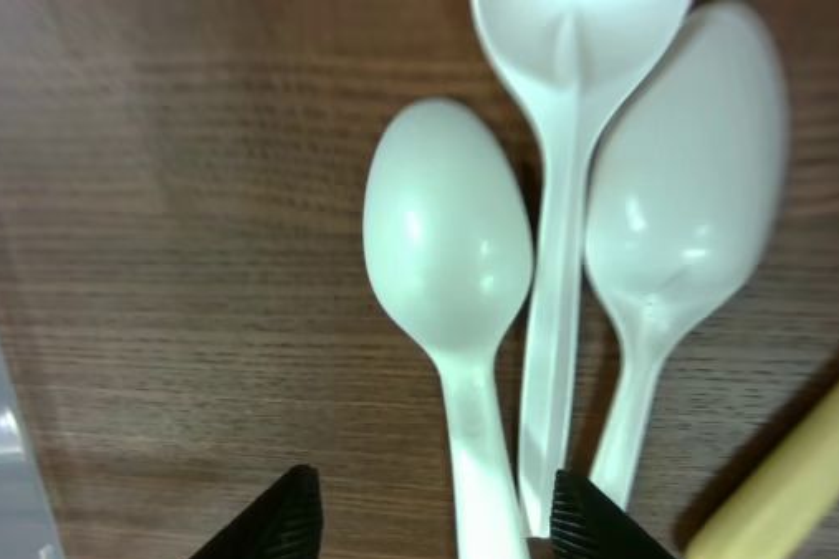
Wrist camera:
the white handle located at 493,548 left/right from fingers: Right 1.5 centimetres.
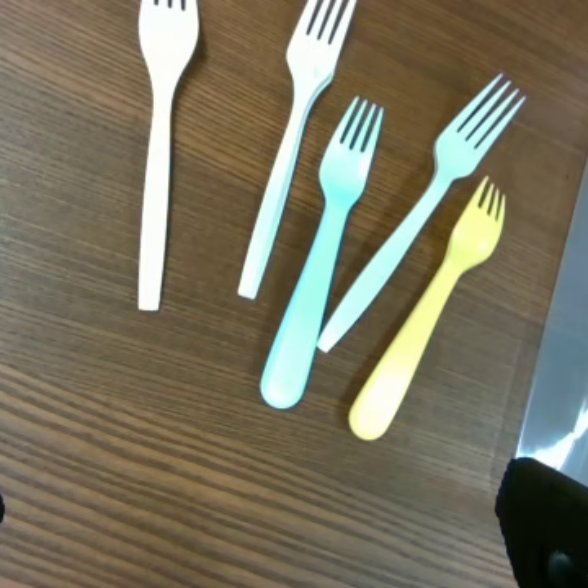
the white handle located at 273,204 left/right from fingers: Right 1.0 centimetres.
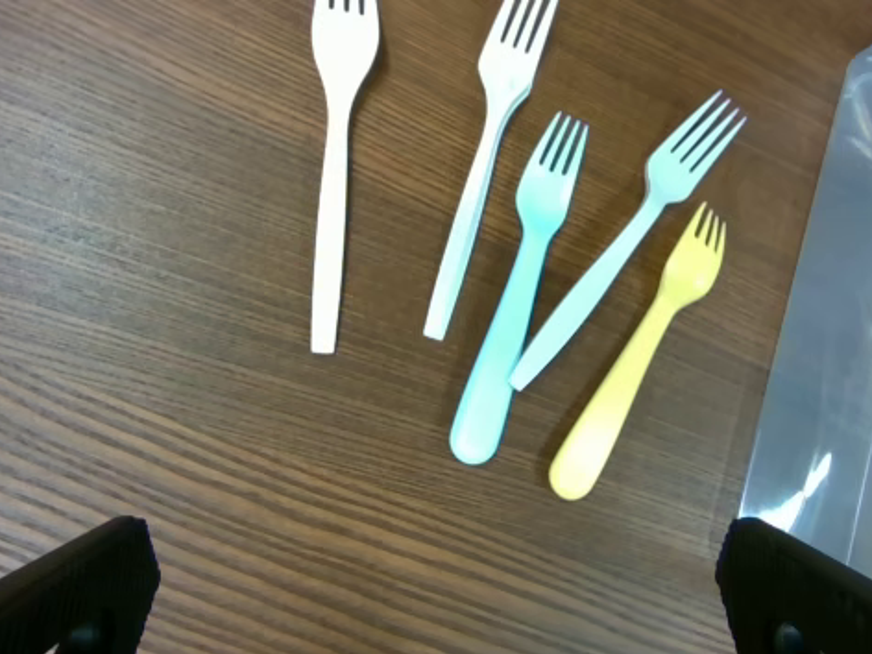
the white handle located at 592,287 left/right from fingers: Right 6.9 centimetres.
